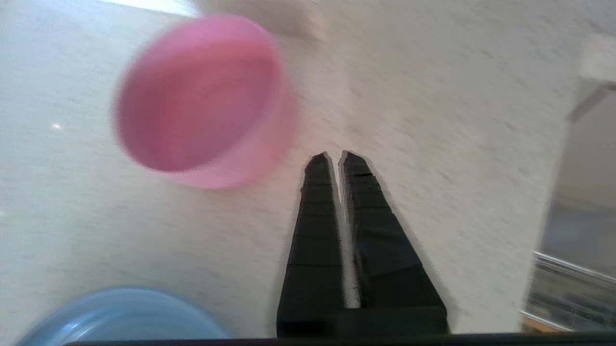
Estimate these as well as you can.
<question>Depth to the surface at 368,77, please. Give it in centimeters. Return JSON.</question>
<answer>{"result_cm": 20.4}</answer>
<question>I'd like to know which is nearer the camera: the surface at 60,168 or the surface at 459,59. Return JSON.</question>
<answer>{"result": "surface at 459,59"}</answer>
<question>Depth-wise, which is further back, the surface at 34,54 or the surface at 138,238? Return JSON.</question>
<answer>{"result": "surface at 34,54"}</answer>
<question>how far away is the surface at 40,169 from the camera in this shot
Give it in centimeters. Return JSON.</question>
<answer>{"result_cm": 25.1}</answer>
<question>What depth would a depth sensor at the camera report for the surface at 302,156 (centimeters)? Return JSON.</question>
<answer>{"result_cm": 20.5}</answer>
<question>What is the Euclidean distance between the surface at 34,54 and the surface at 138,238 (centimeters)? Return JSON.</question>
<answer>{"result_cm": 21.2}</answer>
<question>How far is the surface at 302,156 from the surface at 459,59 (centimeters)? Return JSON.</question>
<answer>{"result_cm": 11.6}</answer>
